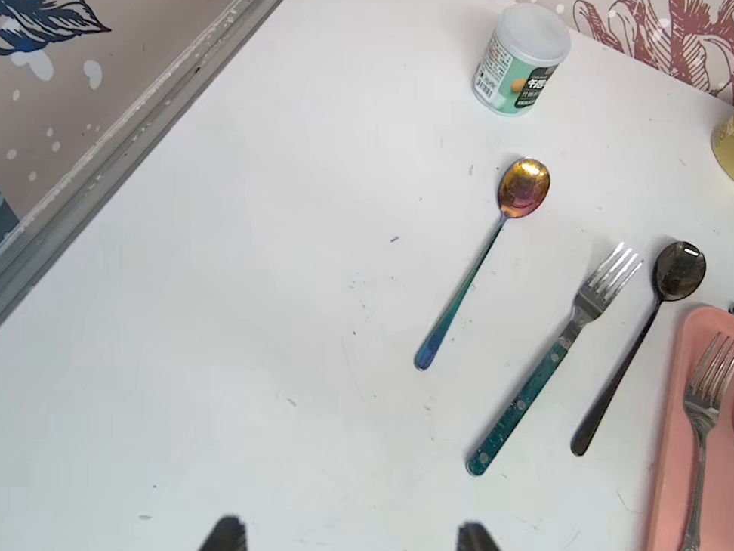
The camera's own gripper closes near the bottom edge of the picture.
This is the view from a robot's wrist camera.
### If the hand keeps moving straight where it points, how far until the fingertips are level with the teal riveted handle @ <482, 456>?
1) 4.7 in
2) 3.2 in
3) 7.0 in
3

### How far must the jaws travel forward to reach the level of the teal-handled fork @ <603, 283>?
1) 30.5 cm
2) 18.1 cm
1

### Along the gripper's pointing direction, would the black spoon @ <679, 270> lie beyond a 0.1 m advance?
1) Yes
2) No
1

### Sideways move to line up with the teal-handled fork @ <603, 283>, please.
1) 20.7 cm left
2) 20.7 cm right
2

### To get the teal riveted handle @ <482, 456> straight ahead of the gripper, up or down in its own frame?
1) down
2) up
1

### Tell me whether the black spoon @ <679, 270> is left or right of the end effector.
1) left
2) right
2

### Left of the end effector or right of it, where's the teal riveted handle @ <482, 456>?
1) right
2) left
1

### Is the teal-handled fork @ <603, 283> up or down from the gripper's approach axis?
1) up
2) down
2

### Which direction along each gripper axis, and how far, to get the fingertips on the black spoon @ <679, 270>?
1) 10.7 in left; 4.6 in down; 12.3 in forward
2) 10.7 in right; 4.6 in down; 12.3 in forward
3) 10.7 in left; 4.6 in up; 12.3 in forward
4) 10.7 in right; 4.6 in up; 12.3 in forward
2

